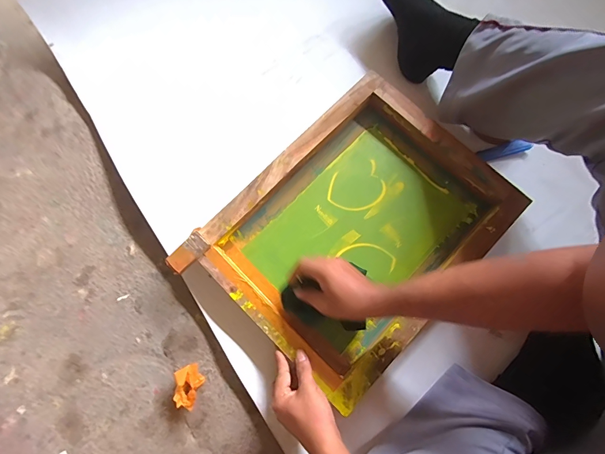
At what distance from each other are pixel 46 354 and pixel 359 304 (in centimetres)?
54.1

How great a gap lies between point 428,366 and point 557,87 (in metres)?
0.441

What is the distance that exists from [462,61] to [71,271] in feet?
2.501

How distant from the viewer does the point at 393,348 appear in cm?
54.6

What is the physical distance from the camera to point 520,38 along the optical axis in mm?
505

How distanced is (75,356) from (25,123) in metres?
0.478

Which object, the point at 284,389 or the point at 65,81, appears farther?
the point at 65,81

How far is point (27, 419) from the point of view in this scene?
22.60 inches

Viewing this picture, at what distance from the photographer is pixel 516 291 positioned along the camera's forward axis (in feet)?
1.309

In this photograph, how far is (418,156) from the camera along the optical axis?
64.3 cm

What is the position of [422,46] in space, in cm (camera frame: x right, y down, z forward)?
(21.8, -33.0, 63.7)

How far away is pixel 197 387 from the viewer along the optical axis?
57.9cm

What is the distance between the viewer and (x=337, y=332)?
59.2cm

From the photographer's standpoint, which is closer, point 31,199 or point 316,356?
point 316,356

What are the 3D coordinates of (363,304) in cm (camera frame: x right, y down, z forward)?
(8.4, 10.6, 47.9)

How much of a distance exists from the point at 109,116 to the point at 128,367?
486 mm

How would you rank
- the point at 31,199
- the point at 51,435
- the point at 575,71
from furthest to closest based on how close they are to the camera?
the point at 31,199, the point at 51,435, the point at 575,71

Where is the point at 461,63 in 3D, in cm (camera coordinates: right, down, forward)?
(25.4, -26.3, 56.0)

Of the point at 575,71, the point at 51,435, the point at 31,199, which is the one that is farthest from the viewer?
the point at 31,199

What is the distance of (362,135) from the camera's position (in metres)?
0.656

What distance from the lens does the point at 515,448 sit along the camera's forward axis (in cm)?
47.8

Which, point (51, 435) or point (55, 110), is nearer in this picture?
point (51, 435)

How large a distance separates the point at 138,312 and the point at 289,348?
0.923ft
